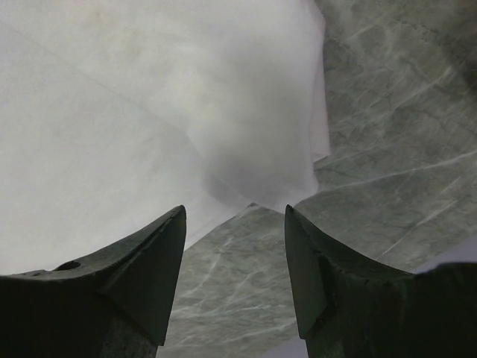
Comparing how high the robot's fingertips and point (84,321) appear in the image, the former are higher.
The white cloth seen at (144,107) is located 67 millimeters from the end effector's fingertips.
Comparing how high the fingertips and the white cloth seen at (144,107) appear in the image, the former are lower.
